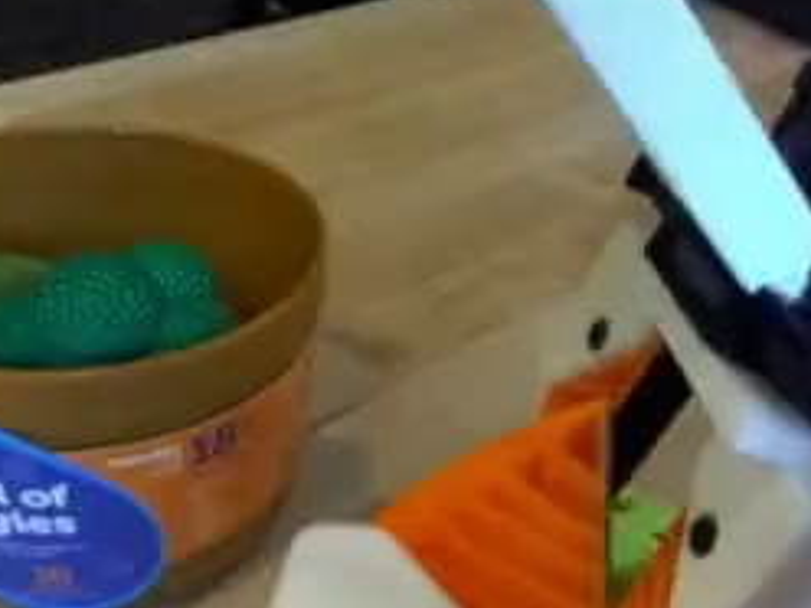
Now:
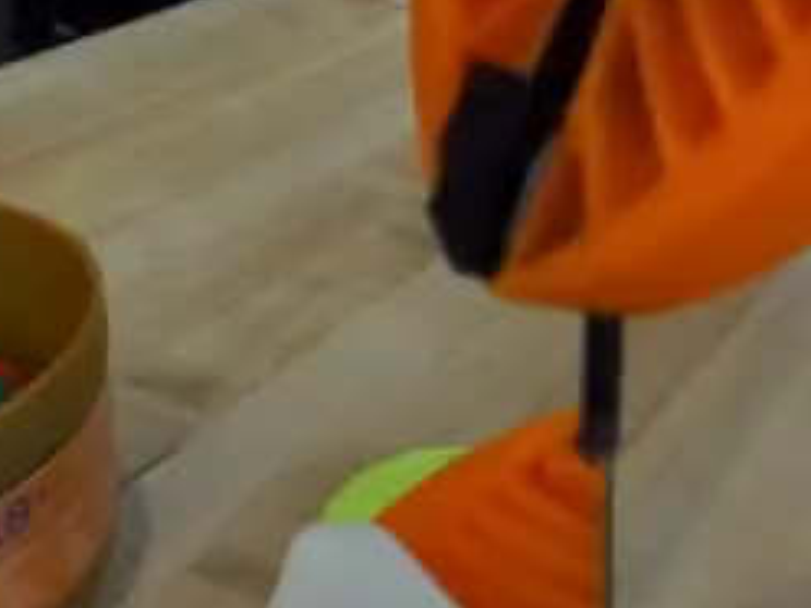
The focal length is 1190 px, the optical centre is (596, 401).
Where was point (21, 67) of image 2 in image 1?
[246, 36]
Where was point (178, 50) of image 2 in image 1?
[398, 36]
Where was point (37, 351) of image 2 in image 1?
[264, 290]
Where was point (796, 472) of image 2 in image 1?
out of view
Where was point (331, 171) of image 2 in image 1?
[529, 168]
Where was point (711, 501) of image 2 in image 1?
out of view
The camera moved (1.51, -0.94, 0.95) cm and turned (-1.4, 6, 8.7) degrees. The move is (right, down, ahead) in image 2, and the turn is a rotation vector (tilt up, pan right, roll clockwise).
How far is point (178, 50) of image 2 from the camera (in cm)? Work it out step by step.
Same point in image 1: (398, 36)
Lens distortion: small
With the camera's turn undone = (398, 36) rotated by (1.4, -6, -8.7) degrees = (208, 39)
Parallax in x = 208 - 178 = 30 px
Pixels from centre = 208 - 596 = -388 px
Depth = (focal length * move right - pixels from centre * move ahead) / parallax = (1190 * 1.51 - (-388) * 0.95) / 30 = (1796.9 - (-368.6)) / 30 = 2165.5 / 30 = 72.2 cm
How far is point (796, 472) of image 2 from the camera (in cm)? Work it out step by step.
Same point in image 1: out of view, so can't triangulate
Depth ≈ 45.9 cm
